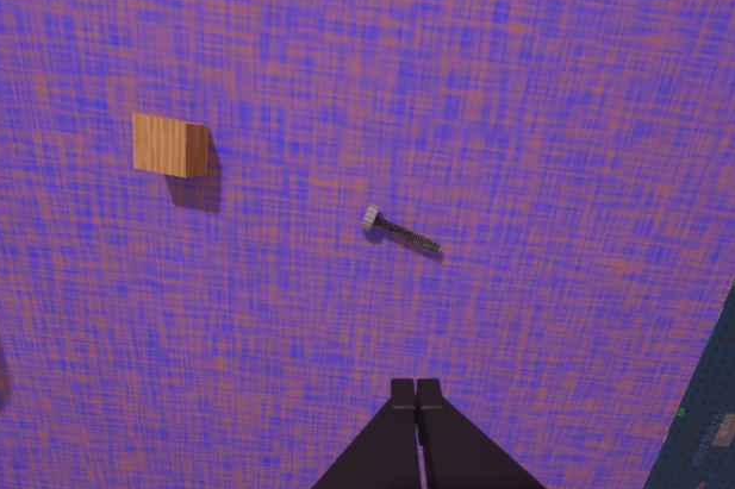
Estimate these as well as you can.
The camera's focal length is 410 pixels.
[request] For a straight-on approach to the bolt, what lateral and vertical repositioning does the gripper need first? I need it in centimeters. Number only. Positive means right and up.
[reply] [-0.5, 4.2]
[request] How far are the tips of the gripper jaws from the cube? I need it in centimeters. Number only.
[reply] 15.7
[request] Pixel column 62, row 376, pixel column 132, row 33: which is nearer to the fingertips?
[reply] pixel column 132, row 33
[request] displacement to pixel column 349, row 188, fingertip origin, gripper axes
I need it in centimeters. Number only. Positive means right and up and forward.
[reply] [-3.0, 6.2, 9.7]
